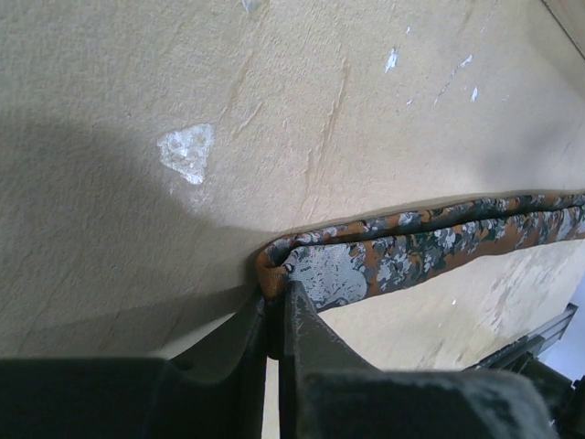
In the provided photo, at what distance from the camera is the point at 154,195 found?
0.108 meters

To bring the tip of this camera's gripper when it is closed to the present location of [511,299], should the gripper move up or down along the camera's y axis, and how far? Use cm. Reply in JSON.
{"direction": "down", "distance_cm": 5.9}

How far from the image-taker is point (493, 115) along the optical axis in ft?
0.702

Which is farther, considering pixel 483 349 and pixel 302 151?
pixel 483 349

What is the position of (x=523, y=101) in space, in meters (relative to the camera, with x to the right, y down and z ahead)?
(0.138, -0.071, 0.230)

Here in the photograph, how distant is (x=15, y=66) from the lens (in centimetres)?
7.9

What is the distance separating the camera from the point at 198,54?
0.101 m

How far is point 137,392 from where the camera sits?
0.040 m

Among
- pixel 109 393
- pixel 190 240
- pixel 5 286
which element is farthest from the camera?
pixel 190 240

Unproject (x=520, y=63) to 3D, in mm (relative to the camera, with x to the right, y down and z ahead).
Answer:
(125, -85, 210)

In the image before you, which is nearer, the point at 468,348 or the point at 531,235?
the point at 531,235

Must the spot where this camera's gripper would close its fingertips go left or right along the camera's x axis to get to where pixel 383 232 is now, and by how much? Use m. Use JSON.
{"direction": "right", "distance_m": 0.046}

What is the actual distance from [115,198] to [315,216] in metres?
0.076

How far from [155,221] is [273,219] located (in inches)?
1.68

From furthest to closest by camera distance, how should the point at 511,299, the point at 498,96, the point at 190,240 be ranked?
the point at 511,299, the point at 498,96, the point at 190,240

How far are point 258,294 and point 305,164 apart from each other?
48 millimetres

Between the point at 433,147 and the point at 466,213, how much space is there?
0.216 feet

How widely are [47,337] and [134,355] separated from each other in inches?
1.11

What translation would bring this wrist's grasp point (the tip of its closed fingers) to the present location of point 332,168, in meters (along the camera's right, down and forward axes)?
(0.019, -0.046, 0.001)

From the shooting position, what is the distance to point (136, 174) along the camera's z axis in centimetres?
10.3

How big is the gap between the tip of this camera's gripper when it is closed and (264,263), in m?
0.014

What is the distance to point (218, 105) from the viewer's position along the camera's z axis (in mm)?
109

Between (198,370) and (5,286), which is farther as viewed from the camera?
(5,286)

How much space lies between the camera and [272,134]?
12.5 centimetres

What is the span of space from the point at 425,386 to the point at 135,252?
0.318 feet

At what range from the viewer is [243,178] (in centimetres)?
12.5

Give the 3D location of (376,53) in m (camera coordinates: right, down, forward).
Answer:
(0.030, -0.059, 0.139)
